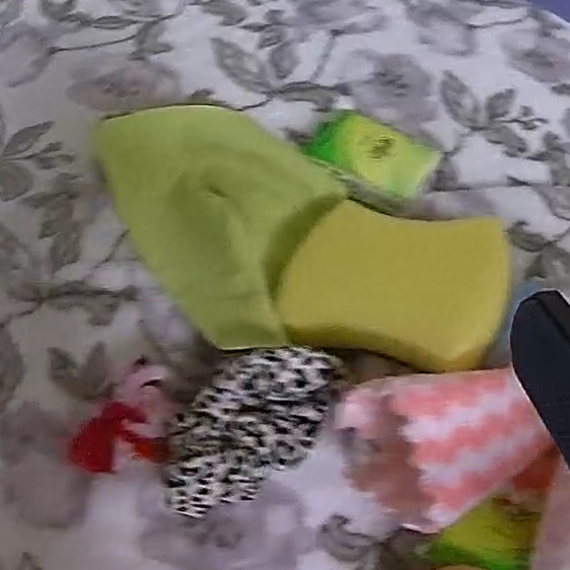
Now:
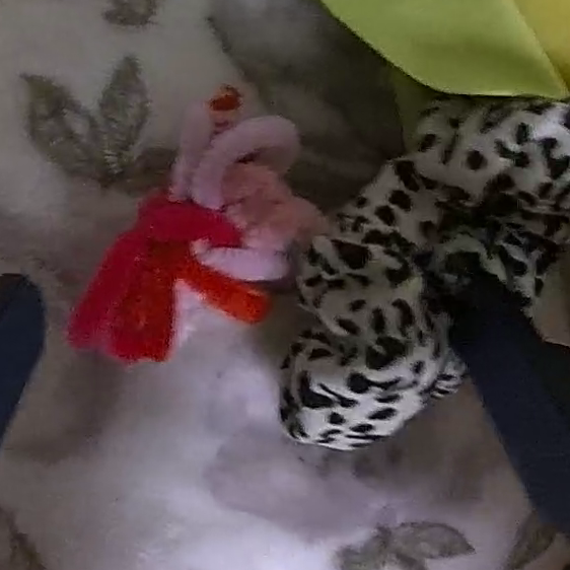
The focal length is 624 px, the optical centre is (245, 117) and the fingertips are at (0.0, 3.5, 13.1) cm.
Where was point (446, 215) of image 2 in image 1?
[240, 405]
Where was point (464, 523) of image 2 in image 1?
out of view
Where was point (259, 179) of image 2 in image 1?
[151, 392]
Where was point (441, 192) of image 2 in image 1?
[229, 393]
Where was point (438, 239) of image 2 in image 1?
[234, 416]
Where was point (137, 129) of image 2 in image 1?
[104, 375]
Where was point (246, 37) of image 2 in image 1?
[158, 329]
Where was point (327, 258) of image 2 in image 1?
[176, 423]
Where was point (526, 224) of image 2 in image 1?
[278, 407]
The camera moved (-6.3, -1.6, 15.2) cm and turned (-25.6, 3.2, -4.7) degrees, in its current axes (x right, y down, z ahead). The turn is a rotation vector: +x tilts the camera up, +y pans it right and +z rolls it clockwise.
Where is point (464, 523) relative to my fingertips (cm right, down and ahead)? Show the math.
In image 1: out of view, so can't triangulate
Depth by eye ≈ 12.7 cm
Right of the camera ≈ 5.6 cm
Down from the camera ≈ 10.3 cm
Offset = (right, down, depth) − fingertips = (5.6, 10.3, 12.7) − (0.0, 3.5, 13.1) = (5.6, 6.8, -0.4) cm
Would the fingertips close on that exact spot? no
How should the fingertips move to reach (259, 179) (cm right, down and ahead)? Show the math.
In image 1: (151, 392)
Lens distortion: too large to triangulate
Depth by eye ≈ 12.1 cm
Right of the camera = (x − centre x) × depth ÷ focal length = (259 − 245) × 12.1 ÷ 624 = 0.3 cm
Down from the camera = (y − centre y) × depth ÷ focal length = (179 − 117) × 12.1 ÷ 624 = 1.2 cm
Offset = (right, down, depth) − fingertips = (0.3, 1.2, 12.1) − (0.0, 3.5, 13.1) = (0.3, -2.3, -1.0) cm
Would the fingertips close on that exact spot? no
